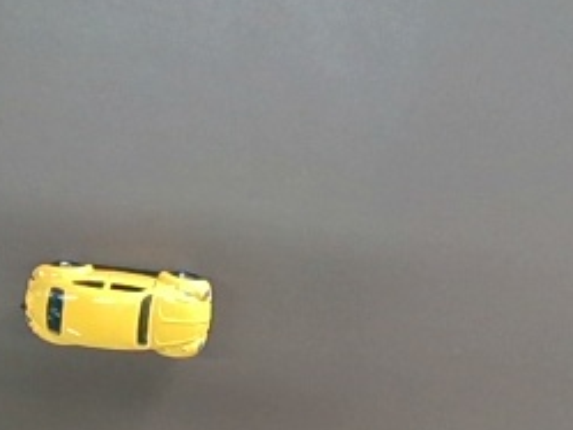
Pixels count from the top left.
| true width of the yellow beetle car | 1.8in |
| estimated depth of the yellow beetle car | 19.2in |
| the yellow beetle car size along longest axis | 4.1in |
